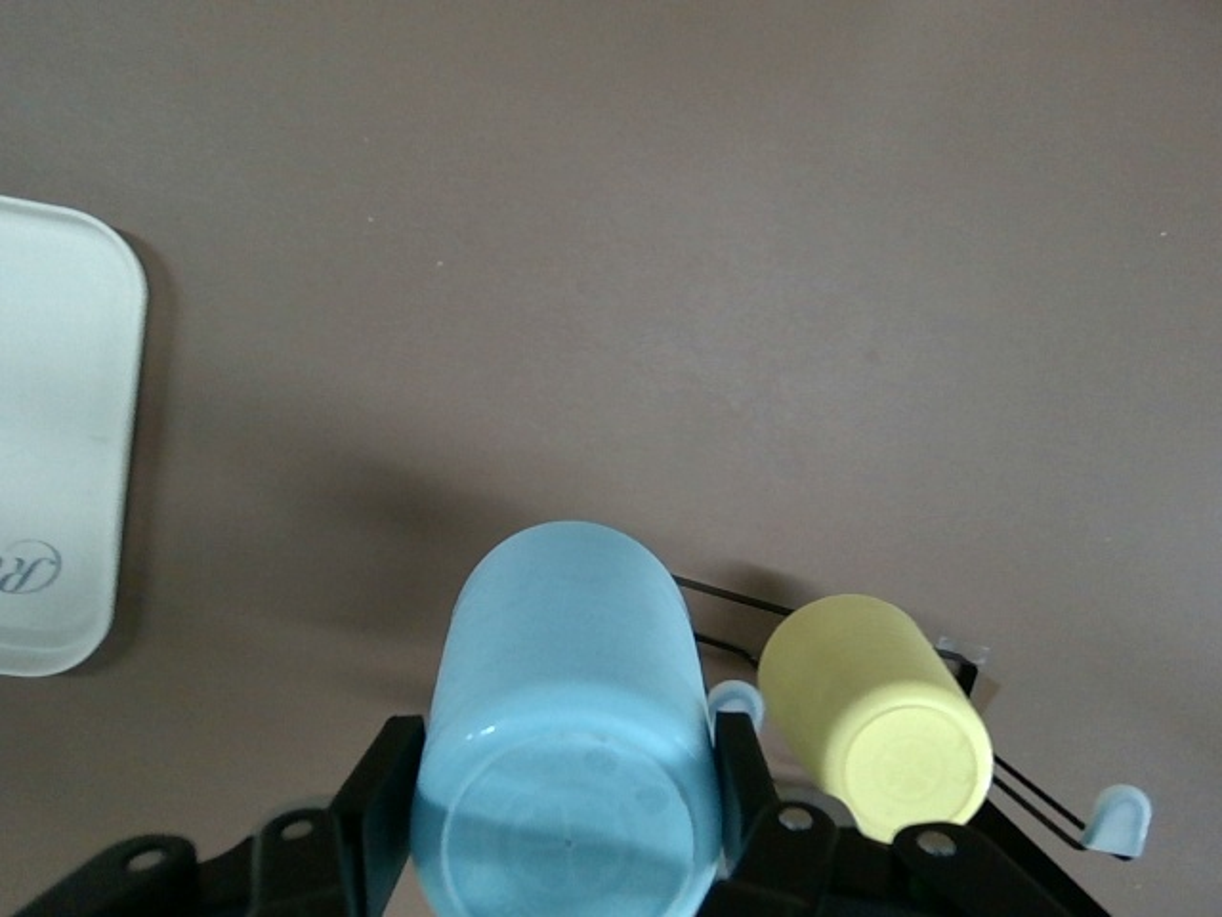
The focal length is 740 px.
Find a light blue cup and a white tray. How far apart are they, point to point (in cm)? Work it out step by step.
Light blue cup: at (566, 791), depth ~ 13.0 cm
White tray: at (69, 276), depth ~ 34.1 cm
Gap across the image ~ 28.6 cm
Depth gap = 34.1 - 13.0 = 21.1 cm
Distance = sqrt(gap across the image**2 + depth gap**2) = sqrt(28.6**2 + 21.1**2) = 35.5 cm
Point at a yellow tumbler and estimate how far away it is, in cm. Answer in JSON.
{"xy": [863, 698], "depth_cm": 24.2}
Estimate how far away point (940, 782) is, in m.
0.242
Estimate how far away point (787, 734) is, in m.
0.281
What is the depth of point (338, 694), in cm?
38.1
